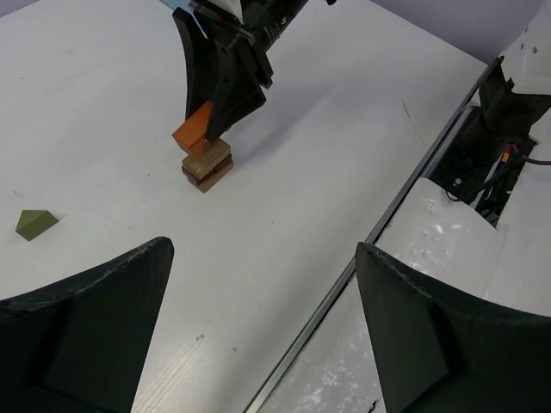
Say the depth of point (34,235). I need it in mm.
396 mm
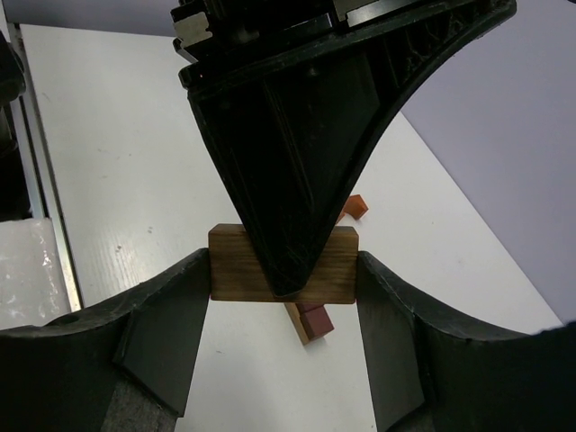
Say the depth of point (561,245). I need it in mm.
615 mm
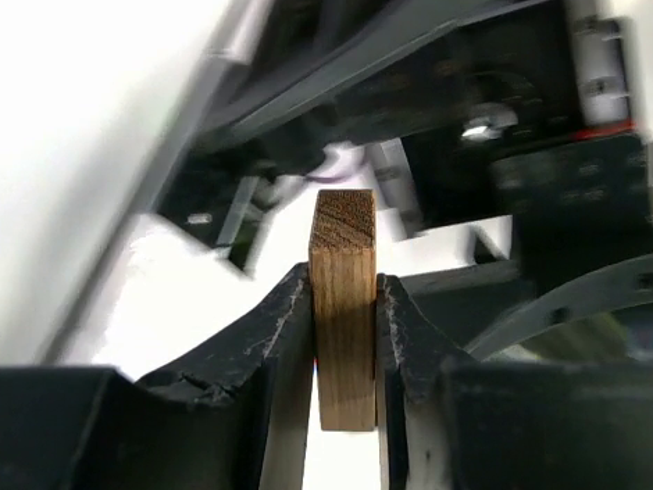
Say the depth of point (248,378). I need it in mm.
75 mm
